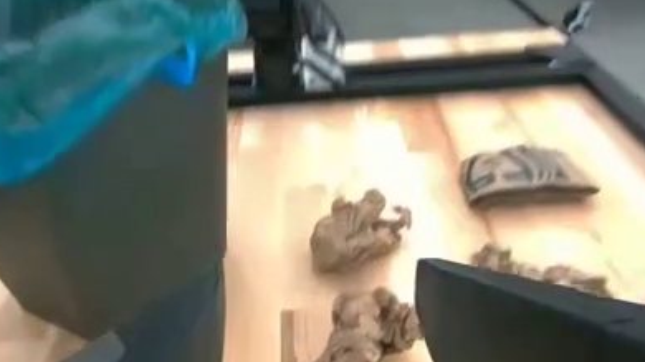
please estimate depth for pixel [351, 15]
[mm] 3237 millimetres
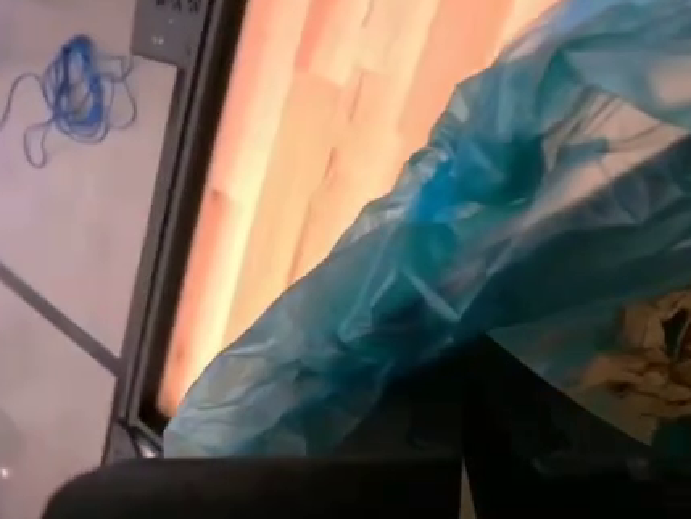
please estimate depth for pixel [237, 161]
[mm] 390 millimetres
